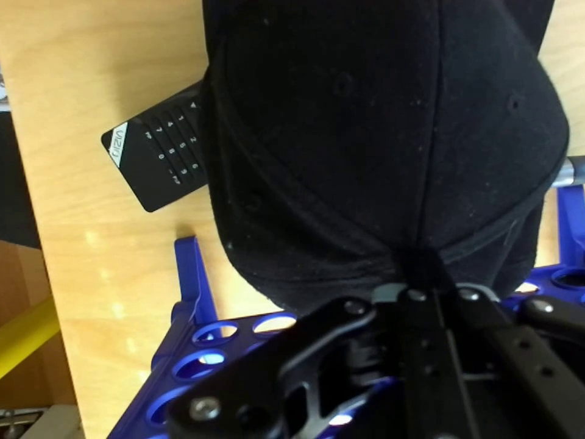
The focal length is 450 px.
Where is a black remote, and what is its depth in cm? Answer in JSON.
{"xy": [150, 144], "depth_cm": 27.1}
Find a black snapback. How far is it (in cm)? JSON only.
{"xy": [383, 122], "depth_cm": 15.8}
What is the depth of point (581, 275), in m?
0.26
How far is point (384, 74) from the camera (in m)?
0.16
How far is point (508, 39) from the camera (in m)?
0.16
